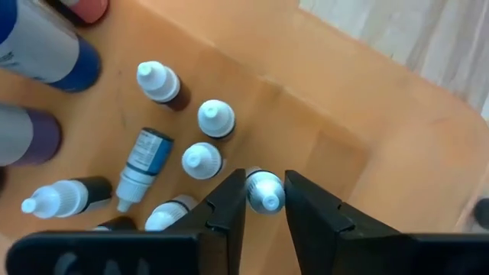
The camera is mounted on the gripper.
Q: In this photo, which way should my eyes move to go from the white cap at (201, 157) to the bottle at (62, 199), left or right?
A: Left.
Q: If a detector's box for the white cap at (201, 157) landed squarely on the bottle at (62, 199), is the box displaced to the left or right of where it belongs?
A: Left.
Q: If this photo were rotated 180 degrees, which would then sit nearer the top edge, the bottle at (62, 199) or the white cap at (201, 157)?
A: The bottle.
